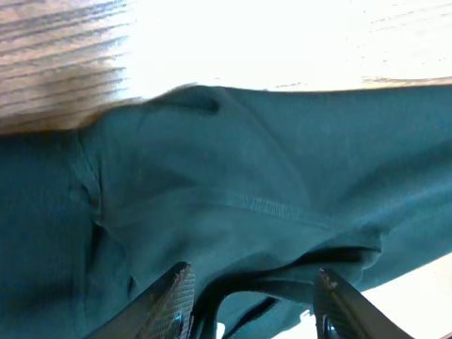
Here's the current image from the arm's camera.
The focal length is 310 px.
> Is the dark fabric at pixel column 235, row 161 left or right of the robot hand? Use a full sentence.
To center on the dark fabric at pixel column 235, row 161, the arm must translate left.
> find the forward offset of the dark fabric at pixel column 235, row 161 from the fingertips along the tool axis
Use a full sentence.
Along where the gripper points, the separation between its tips and the dark fabric at pixel column 235, row 161 is 10.6 centimetres.
